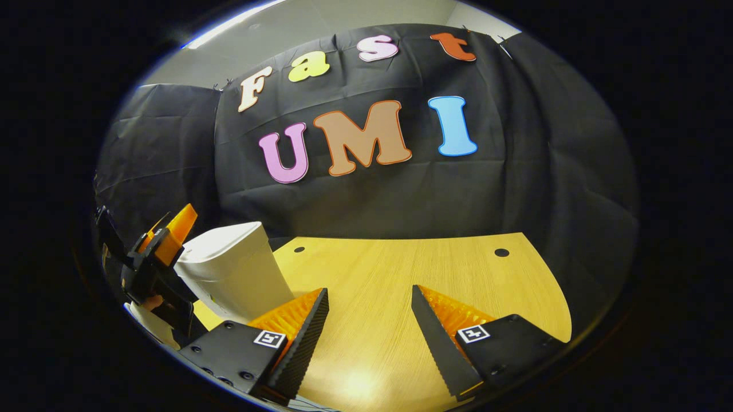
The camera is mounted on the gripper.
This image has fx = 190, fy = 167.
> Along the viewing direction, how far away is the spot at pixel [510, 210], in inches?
Approximately 25.4 inches.
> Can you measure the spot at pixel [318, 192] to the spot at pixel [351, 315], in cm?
roughly 65.0 centimetres
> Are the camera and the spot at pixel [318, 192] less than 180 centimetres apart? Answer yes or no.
yes
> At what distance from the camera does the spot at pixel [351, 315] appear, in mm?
That's 429 millimetres.
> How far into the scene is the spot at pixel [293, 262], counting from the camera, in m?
The depth is 0.744 metres.
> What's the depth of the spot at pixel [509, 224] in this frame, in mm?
Roughly 669 millimetres from the viewpoint.
